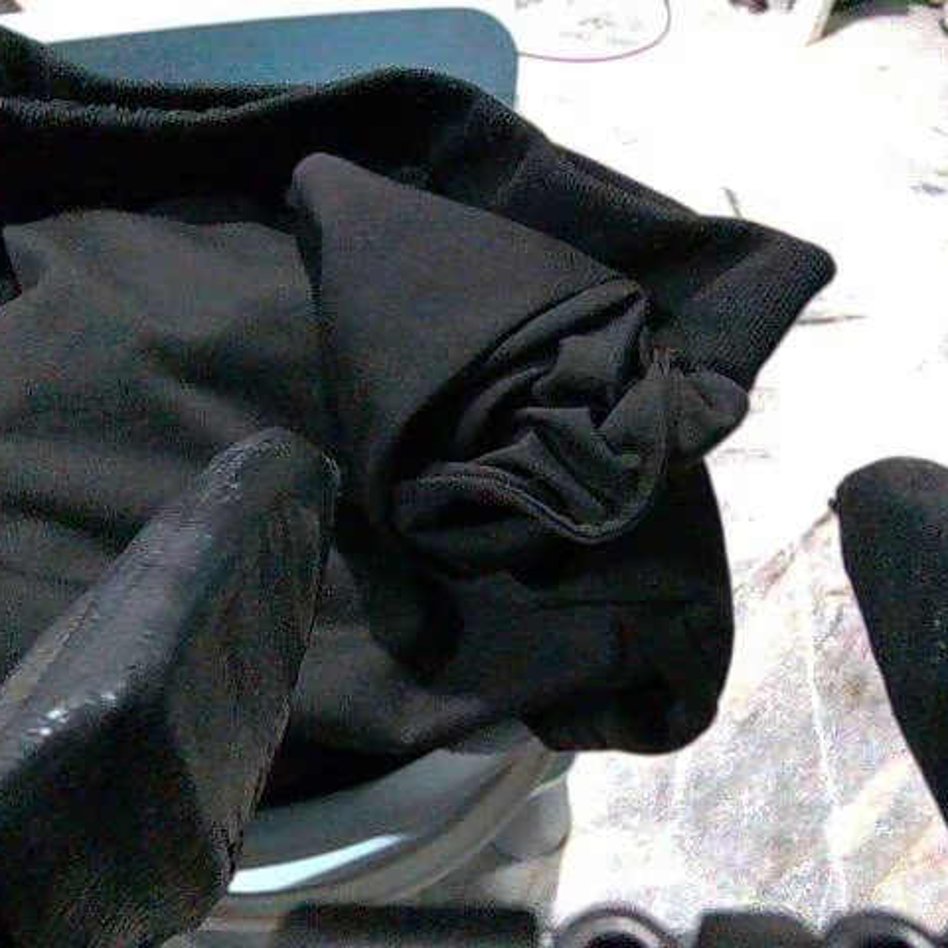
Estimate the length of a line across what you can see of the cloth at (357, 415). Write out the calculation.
Actual size ≈ 18.6 cm
Edge pixels: (351, 750), (365, 78)
Apparent size = √((365 − 351)² + (750 − 78)²) = 672 px
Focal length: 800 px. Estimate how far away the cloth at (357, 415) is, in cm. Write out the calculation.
Distance from the camera = focal length × actual size ÷ apparent size = 800 × 18.6 ÷ 672 = 22.1 cm
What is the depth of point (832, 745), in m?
0.840
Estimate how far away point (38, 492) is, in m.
0.190
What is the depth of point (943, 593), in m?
0.079
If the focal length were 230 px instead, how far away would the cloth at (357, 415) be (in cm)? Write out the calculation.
Distance from the camera = focal length × actual size ÷ apparent size = 230 × 18.6 ÷ 672 = 6.4 cm
